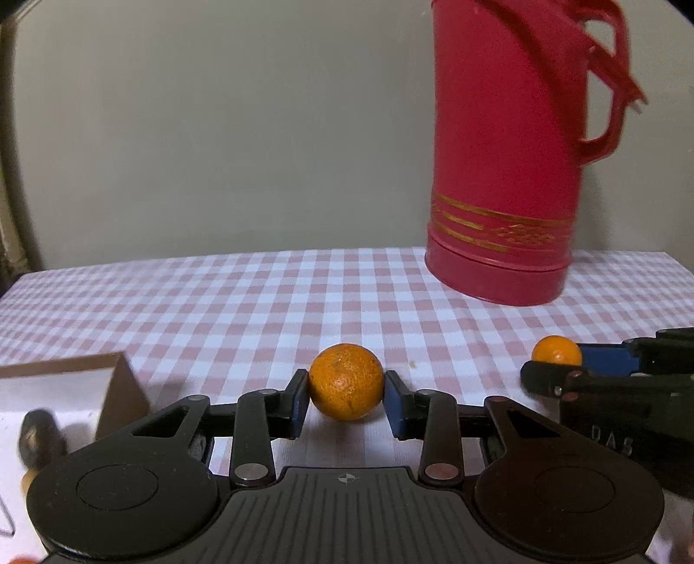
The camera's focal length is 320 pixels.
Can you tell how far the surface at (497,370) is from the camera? about 19.2 cm
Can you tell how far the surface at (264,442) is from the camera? about 7.4 cm
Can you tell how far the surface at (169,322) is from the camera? about 25.0 cm
